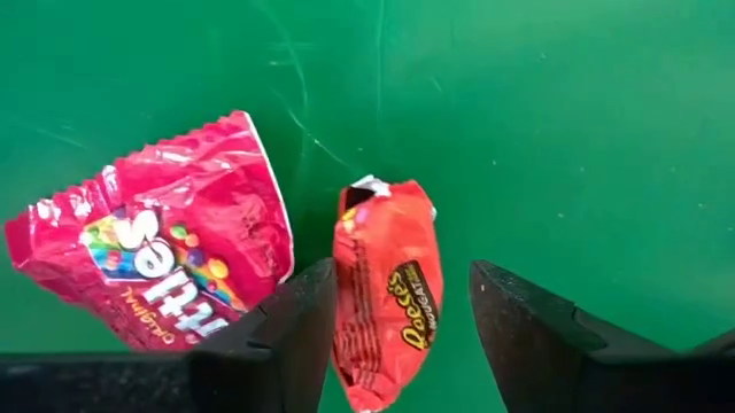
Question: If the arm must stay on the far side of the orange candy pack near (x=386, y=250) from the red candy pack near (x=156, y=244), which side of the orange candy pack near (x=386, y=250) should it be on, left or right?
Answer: Right.

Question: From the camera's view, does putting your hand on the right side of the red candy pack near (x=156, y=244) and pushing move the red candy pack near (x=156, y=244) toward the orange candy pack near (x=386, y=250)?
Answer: No.

